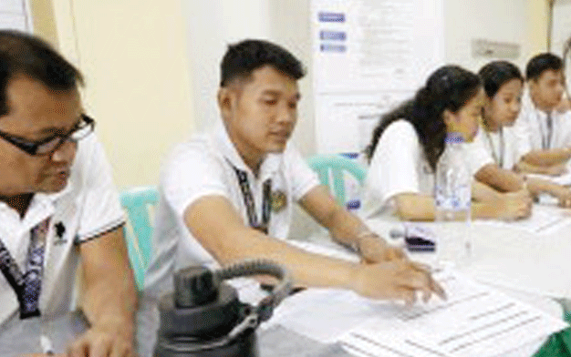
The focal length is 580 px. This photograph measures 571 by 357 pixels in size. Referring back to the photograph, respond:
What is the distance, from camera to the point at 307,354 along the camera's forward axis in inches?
35.2

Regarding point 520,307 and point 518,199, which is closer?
point 520,307

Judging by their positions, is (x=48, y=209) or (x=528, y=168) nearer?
(x=48, y=209)

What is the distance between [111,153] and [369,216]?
943mm

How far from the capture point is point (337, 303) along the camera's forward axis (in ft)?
3.68

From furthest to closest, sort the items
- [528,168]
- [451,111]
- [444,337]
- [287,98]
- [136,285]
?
[528,168] → [451,111] → [287,98] → [136,285] → [444,337]

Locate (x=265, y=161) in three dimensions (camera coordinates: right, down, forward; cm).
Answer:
(-5, -5, 180)

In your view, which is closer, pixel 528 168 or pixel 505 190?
pixel 505 190

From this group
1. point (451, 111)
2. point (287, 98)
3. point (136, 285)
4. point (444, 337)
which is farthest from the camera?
point (451, 111)

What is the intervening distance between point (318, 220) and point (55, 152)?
0.91 meters

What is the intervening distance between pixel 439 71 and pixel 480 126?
1.68ft

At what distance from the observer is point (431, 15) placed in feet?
10.6

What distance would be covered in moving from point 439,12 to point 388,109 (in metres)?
0.72

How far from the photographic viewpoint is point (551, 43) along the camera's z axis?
15.2 feet

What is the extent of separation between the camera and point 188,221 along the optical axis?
4.71 ft

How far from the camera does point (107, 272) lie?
4.13 feet

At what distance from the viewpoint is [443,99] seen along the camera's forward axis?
2.28 meters

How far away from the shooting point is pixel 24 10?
2117 mm

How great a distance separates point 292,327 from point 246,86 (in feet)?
2.75

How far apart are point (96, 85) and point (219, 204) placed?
90cm

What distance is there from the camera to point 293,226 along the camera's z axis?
2477mm

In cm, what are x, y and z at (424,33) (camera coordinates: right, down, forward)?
(78, -80, 319)

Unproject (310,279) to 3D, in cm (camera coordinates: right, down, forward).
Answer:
(5, 21, 116)
